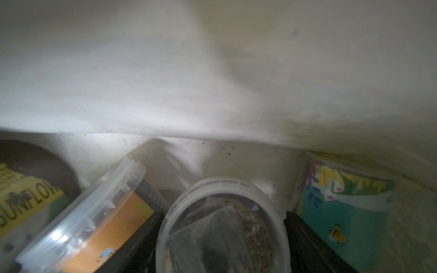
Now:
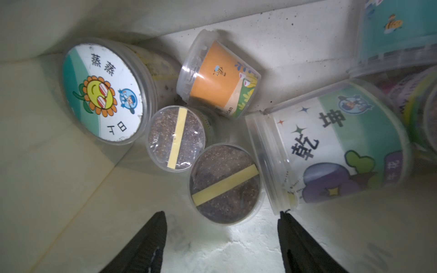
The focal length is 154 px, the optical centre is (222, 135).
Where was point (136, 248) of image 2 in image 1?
on the gripper
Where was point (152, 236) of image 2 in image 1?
on the gripper
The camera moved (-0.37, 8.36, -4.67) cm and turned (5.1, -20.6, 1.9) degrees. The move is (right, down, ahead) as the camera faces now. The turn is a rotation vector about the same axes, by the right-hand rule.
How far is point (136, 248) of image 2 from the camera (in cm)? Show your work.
In image 1: it moves with the camera, so can't triangulate
Depth ≈ 6.7 cm
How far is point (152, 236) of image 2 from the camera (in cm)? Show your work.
In image 1: it moves with the camera, so can't triangulate
Depth ≈ 8.0 cm
